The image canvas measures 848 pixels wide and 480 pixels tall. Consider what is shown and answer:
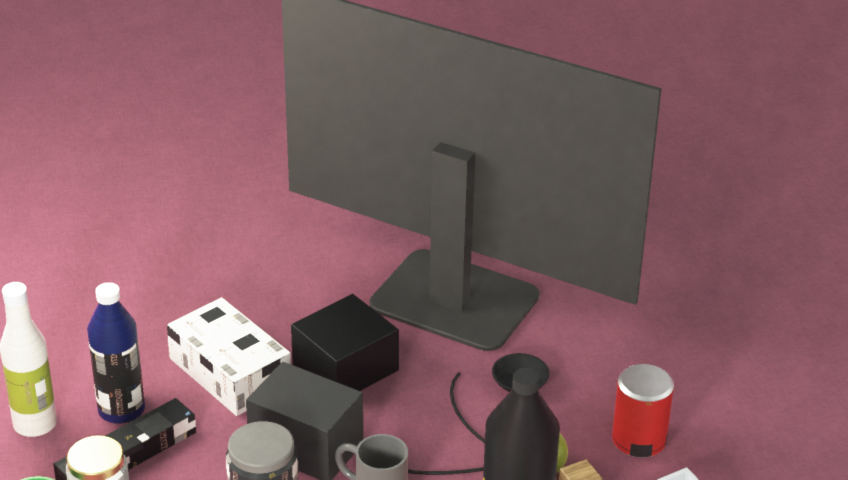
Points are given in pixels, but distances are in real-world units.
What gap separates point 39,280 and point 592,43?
115.6 centimetres

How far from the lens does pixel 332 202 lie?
2651mm

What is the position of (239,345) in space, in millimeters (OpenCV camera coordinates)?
(-257, 147, 2454)

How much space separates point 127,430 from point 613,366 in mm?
695

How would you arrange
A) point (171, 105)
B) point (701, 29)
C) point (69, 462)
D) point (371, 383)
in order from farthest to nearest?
point (701, 29), point (171, 105), point (371, 383), point (69, 462)

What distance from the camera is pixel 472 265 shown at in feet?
8.85

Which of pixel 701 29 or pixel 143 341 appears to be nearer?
pixel 143 341

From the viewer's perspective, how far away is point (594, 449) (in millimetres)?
2388

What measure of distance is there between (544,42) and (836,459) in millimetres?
1154

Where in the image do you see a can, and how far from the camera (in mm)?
(642, 410), 2320 mm

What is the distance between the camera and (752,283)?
2.69 meters

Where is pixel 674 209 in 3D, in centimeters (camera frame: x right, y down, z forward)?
(40.4, -4.9, 284.1)

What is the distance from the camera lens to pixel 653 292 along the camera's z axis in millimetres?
2666

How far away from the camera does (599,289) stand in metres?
2.49

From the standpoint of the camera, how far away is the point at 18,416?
237.5 cm

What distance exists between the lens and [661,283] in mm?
2684

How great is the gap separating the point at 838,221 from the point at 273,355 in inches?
38.27

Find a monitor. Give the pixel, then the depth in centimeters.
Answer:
(469, 161), 245.2 centimeters

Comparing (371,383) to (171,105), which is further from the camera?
(171,105)
